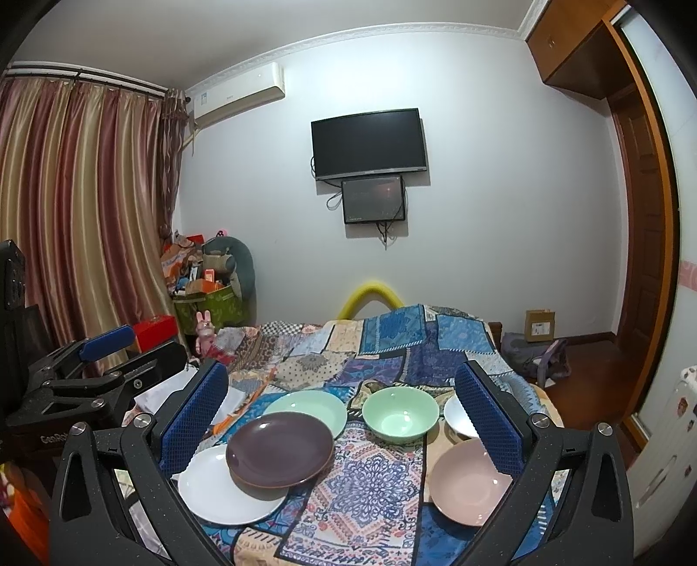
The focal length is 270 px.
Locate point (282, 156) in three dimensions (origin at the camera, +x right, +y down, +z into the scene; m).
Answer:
(-0.420, -0.966, 1.752)

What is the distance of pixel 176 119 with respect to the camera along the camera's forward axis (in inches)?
68.13

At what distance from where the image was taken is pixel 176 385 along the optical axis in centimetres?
82.2

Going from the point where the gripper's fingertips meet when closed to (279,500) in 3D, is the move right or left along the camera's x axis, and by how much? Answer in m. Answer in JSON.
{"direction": "left", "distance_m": 0.094}

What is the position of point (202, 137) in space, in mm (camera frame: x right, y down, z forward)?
(-1218, -1342, 1880)

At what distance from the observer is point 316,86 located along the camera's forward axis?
1.557m

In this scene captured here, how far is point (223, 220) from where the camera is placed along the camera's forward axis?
1980mm

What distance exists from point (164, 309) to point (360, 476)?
1817 millimetres

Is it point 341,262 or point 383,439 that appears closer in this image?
point 383,439

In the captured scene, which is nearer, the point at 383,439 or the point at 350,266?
the point at 383,439

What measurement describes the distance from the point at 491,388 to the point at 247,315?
2.132 m

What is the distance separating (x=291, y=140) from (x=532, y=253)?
185.1 centimetres

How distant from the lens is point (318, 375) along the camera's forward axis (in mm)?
816

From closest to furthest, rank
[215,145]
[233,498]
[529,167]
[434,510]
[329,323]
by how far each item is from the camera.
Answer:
1. [434,510]
2. [233,498]
3. [329,323]
4. [529,167]
5. [215,145]

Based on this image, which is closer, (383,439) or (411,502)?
(411,502)

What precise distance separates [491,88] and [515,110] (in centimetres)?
22.9

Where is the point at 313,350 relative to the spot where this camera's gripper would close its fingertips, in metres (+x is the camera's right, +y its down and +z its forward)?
(-0.101, 0.188, 0.846)

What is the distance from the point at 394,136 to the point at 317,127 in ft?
1.692

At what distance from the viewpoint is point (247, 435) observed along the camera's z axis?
1.413ft

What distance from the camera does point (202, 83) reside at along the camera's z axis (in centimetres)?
172.5

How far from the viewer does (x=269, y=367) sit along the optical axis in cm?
109.8

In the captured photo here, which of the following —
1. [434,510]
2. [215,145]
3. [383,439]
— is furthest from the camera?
[215,145]

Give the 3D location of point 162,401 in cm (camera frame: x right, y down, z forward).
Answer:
(-62.9, 39.5, 74.1)

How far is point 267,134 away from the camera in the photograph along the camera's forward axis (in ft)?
5.705

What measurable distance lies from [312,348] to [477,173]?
1.454 meters

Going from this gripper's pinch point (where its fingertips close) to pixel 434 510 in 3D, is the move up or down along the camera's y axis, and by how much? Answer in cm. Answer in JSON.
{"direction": "down", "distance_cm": 27.3}

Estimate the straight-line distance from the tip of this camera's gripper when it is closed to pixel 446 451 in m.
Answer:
0.322
